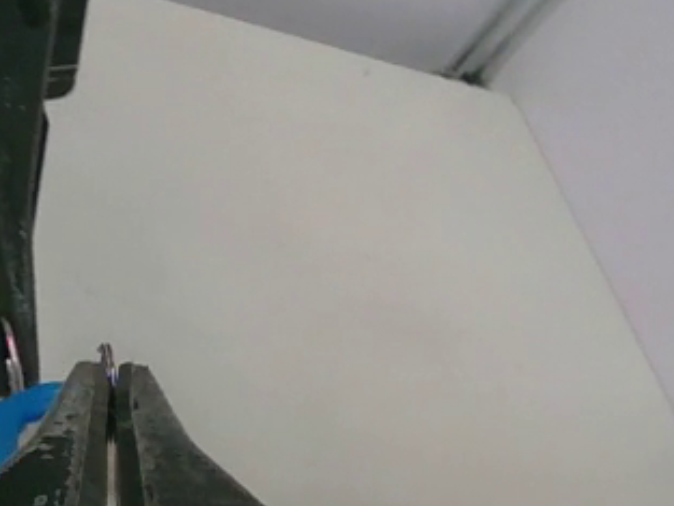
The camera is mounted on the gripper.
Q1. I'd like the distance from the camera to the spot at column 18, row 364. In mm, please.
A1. roughly 179 millimetres

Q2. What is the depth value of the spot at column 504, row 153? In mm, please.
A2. roughly 878 millimetres

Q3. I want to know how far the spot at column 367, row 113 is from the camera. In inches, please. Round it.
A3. roughly 31 inches

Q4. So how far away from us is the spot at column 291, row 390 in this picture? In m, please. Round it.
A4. roughly 0.56 metres

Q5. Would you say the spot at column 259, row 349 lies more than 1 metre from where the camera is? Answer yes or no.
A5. no

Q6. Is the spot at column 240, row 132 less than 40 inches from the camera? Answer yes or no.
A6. yes

